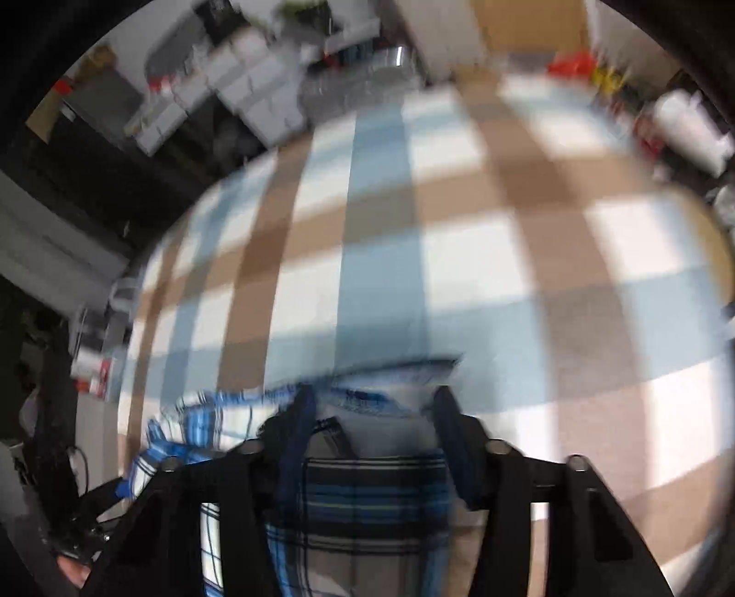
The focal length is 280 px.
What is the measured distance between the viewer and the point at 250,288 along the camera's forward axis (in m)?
0.242

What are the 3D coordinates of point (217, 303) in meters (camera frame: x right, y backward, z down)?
(-0.158, -0.257, -0.014)

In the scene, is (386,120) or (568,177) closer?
(568,177)

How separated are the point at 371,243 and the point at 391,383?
10.3 cm

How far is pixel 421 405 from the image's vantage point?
0.471ft

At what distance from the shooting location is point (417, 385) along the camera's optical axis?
14.9 centimetres

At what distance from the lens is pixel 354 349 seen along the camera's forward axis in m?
0.174

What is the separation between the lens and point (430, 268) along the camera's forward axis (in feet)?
0.572

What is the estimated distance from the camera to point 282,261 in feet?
0.778

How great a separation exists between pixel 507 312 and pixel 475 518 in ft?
0.360

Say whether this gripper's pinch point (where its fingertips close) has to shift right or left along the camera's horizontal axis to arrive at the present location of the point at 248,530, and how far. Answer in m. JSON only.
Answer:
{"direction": "left", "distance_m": 0.028}

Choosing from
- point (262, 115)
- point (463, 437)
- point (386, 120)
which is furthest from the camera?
point (262, 115)

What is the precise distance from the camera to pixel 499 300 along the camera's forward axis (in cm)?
14.8

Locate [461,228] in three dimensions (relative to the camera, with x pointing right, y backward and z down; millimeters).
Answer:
(59, -176, -59)

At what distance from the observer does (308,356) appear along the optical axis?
18.7cm

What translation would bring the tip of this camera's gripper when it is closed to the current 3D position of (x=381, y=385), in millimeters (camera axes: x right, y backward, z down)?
(4, -28, 2)

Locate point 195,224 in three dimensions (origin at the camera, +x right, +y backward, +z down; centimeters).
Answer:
(-28.4, -37.0, -14.8)

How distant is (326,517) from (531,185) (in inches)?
9.75

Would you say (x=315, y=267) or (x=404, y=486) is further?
(x=315, y=267)

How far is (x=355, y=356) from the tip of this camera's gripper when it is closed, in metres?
0.046

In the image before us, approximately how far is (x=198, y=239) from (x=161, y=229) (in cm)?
186.9

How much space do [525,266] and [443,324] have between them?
6.1cm

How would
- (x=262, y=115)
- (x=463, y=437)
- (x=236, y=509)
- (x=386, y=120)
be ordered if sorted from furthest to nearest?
1. (x=262, y=115)
2. (x=386, y=120)
3. (x=463, y=437)
4. (x=236, y=509)

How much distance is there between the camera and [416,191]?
0.205 m

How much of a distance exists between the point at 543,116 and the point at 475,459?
0.972 ft

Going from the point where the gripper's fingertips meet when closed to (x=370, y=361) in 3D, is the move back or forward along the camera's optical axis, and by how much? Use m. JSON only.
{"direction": "forward", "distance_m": 0.037}

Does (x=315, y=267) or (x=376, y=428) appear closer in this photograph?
(x=376, y=428)
